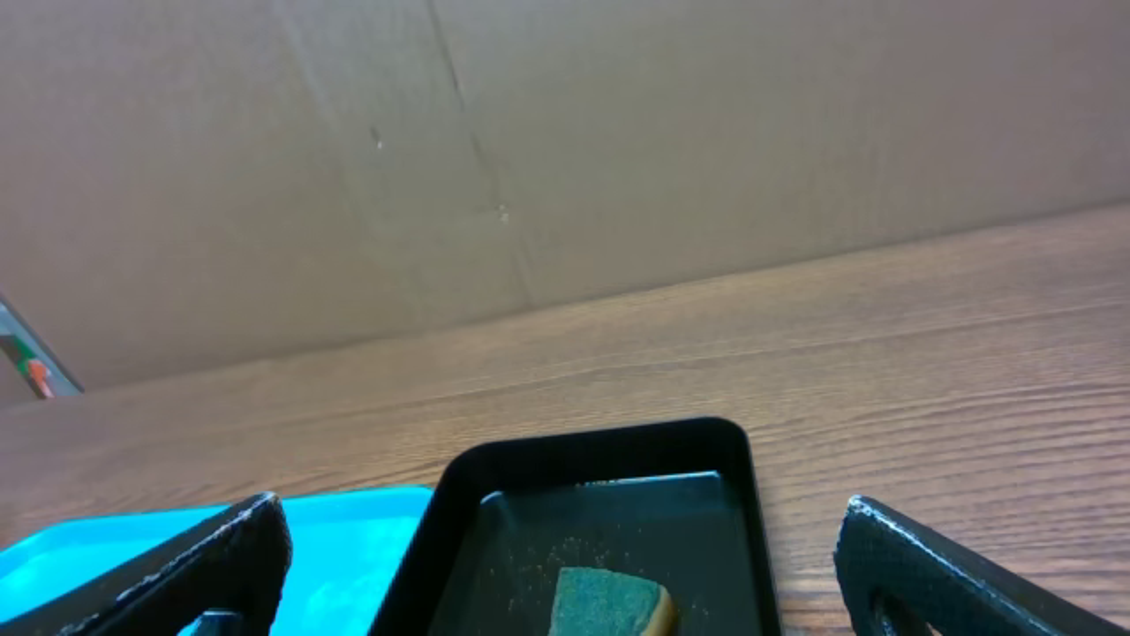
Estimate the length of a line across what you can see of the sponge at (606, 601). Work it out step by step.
Real size ≈ 5.4 cm
Edges: (555, 601), (671, 601)
Size in the image = 671 - 555 = 116 px
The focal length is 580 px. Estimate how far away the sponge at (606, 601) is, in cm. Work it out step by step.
Distance from the camera = focal length × real size / size in the image = 580 × 5.4 / 116 = 27.0 cm
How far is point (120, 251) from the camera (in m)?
0.73
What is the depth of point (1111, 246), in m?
0.46
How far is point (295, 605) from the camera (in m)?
0.35
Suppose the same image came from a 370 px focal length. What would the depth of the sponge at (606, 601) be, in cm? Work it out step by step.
Distance from the camera = focal length × real size / size in the image = 370 × 5.4 / 116 = 17.2 cm
